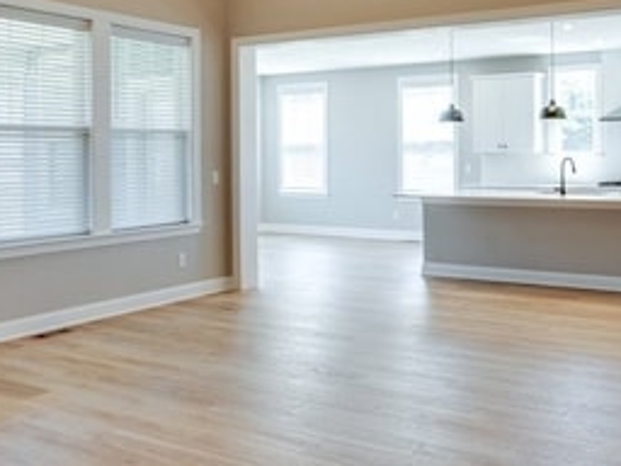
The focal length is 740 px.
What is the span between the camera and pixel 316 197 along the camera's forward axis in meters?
12.1

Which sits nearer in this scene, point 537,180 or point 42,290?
point 42,290

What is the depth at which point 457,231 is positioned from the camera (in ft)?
24.9

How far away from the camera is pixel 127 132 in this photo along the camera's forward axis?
251 inches

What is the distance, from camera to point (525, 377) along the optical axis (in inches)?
166

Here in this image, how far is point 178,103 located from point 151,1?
92 centimetres

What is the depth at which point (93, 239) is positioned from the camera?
620 cm

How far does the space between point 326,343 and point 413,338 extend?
0.60 m

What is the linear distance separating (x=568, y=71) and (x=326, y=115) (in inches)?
158

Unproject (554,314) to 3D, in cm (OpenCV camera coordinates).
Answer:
(192, 63, 571)

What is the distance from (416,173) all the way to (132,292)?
215 inches

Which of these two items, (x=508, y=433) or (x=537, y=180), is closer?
(x=508, y=433)

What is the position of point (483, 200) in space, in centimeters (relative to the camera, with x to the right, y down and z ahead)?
(172, -33, 717)

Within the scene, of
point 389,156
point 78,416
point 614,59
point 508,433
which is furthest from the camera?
point 389,156

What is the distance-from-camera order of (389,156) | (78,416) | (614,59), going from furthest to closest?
(389,156), (614,59), (78,416)

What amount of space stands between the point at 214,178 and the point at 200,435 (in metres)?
3.76

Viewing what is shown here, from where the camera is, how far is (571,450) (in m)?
3.20

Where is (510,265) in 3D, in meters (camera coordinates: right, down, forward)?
(1.99, 0.32, 7.21)

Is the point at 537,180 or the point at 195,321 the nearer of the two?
the point at 195,321

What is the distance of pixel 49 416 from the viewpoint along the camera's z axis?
4089mm

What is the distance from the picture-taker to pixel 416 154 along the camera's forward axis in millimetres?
10868

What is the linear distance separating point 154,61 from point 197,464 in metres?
4.04

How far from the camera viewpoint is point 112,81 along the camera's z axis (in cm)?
619
